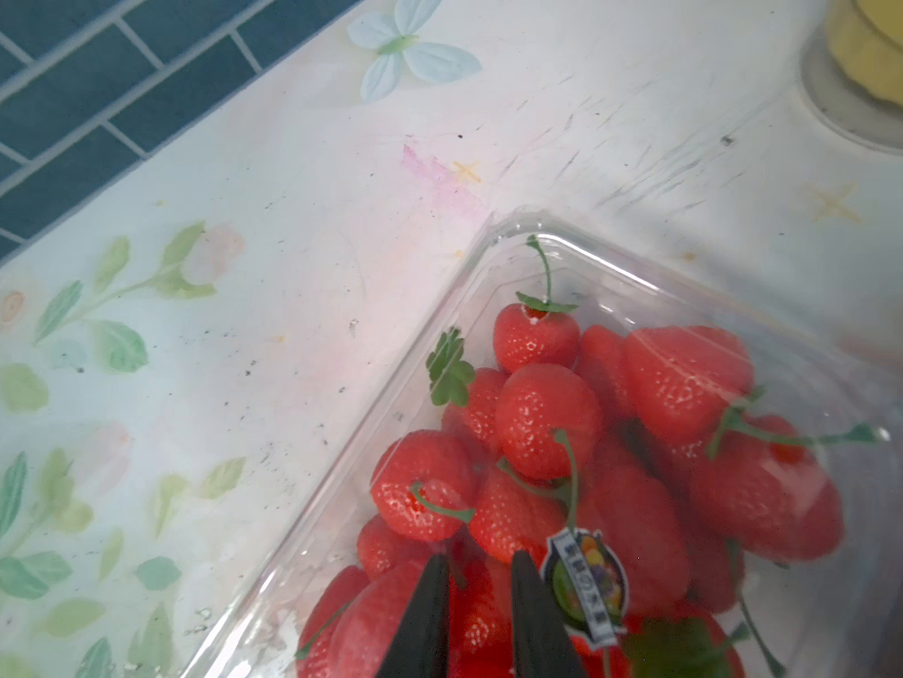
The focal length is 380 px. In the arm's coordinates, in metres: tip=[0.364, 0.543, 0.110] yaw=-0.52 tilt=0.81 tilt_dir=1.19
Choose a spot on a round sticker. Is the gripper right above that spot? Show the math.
Round sticker: pixel (587, 587)
Going straight down, the gripper lands at: (488, 547)
Gap right in the image ≈ 0.028 m
Gap up in the image ≈ -0.003 m
Image right, in the arm's axes = (cos(yaw), sin(yaw)) = (cos(-0.52), sin(-0.52)) = (0.868, -0.497)
Image up, in the arm's axes = (-sin(yaw), cos(yaw)) = (0.497, 0.868)
Move = gap right × image right + gap up × image up = 0.028 × (0.868, -0.497) + (-0.003) × (0.497, 0.868) = (0.023, -0.017) m
Goal = tip + move = (0.364, 0.543) + (0.023, -0.017) = (0.387, 0.526) m
Length of the move = √(0.023² + (-0.017)²) = 0.029 m
Lined up (within 0.02 m)? 0.029 ≥ 0.02, so no
